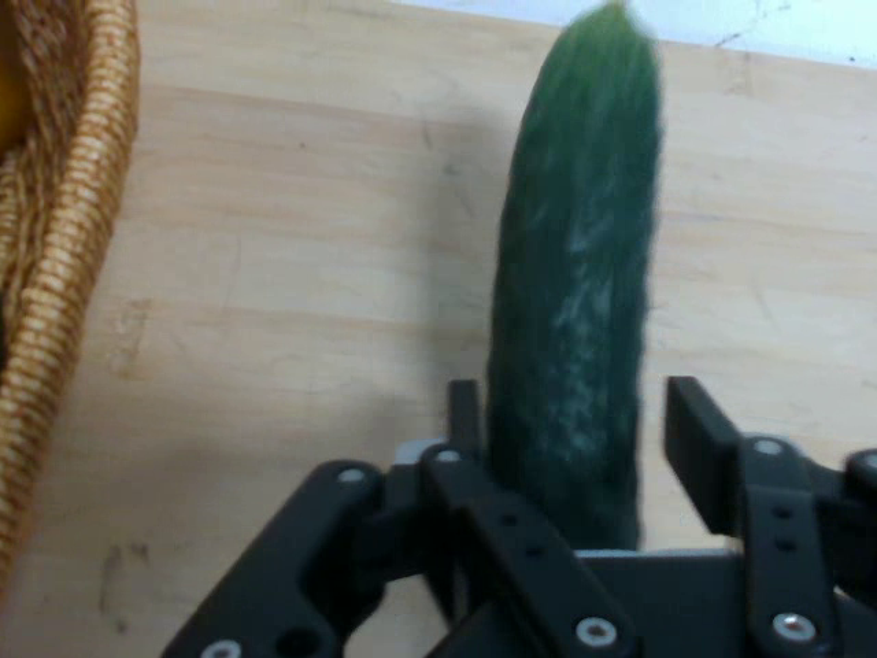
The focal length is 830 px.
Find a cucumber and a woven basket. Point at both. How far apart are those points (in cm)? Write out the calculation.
Cucumber: pixel (576, 247), depth ~ 16.8 cm
Woven basket: pixel (82, 247), depth ~ 16.8 cm
Offset in the image plane ~ 9.9 cm
Depth offset = 16.8 - 16.8 = 0.0 cm
Straight-line distance = sqrt(offset in the image plane**2 + depth offset**2) = sqrt(9.9**2 + 0.0**2) = 9.9 cm
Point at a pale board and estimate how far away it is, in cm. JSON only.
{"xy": [303, 274], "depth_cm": 24.7}
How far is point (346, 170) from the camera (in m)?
0.261
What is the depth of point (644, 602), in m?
0.108
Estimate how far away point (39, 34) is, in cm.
23.8
